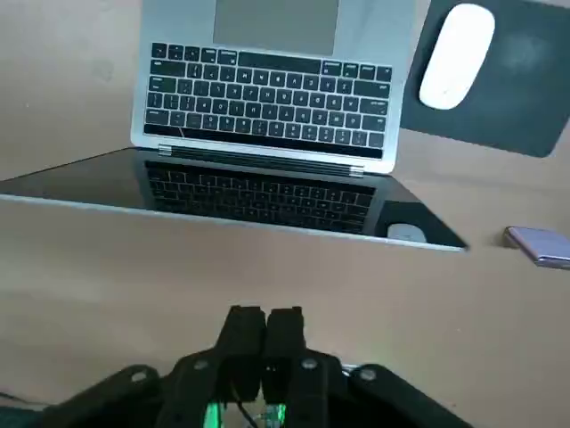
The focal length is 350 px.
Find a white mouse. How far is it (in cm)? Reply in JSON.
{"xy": [466, 36], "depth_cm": 38.5}
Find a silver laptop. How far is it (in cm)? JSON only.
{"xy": [294, 80], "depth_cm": 38.5}
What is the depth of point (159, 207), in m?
0.213
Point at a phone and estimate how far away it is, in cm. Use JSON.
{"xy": [547, 247], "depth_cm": 43.6}
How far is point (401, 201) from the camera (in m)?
0.293
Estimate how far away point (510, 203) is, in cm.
48.0
